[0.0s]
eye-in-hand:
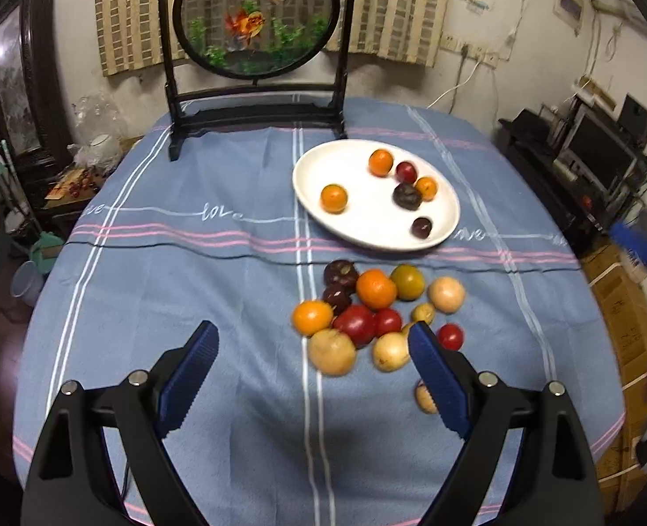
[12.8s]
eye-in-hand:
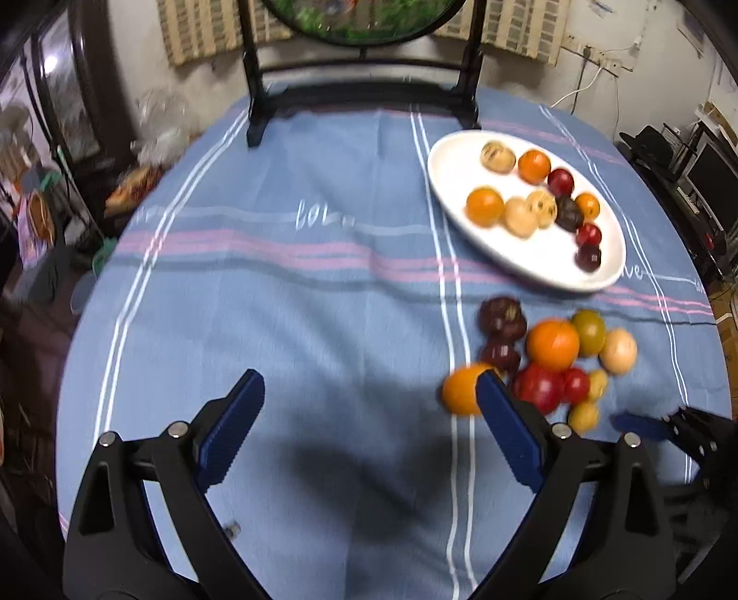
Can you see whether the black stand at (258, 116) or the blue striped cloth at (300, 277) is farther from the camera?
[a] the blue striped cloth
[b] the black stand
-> b
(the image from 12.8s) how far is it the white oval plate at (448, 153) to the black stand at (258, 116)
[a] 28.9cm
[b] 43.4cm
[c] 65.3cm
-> a
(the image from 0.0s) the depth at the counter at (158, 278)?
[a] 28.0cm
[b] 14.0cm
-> a
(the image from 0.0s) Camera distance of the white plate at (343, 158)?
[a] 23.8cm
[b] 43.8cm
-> b
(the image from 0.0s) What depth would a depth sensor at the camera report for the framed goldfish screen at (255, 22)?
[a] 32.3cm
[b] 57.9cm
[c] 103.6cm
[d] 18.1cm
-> a
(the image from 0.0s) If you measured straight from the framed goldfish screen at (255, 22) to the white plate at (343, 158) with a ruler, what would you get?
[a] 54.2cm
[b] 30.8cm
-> b
